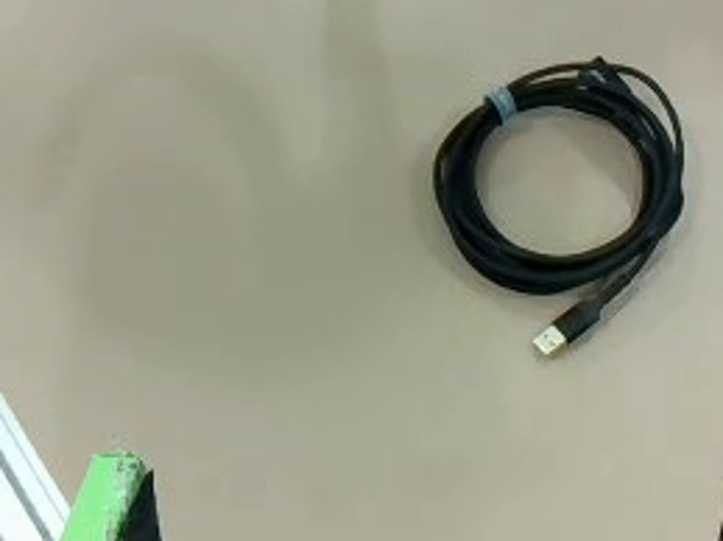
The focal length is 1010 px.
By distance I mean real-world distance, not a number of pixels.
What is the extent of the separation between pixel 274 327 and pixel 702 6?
328 mm

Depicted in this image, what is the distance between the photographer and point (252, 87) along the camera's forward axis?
1.909 ft

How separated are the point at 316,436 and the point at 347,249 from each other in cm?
10.3

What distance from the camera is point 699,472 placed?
18.11 inches

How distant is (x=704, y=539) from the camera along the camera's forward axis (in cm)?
44.6

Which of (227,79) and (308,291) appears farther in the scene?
(227,79)

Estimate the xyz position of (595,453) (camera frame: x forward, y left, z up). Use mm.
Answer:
(470, -112, -88)

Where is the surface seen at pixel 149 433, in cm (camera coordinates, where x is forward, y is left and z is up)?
(49.2, 10.6, -8.2)

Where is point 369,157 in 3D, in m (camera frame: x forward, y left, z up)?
(0.555, -0.005, 0.062)

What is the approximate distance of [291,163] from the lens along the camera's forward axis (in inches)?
21.94

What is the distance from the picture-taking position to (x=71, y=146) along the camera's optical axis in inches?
22.61

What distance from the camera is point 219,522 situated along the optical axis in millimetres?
469

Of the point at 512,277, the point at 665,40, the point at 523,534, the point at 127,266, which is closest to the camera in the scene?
the point at 523,534

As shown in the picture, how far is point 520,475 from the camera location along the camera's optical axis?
468 millimetres

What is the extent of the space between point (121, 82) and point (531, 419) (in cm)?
31.5

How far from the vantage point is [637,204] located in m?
0.528

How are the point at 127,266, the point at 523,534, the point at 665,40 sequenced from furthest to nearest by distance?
the point at 665,40 → the point at 127,266 → the point at 523,534

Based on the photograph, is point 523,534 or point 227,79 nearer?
point 523,534

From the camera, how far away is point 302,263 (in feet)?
1.733

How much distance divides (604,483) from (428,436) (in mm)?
88

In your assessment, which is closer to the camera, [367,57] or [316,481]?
[316,481]

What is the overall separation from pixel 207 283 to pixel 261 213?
1.93 inches

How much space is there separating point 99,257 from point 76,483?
12.7 cm
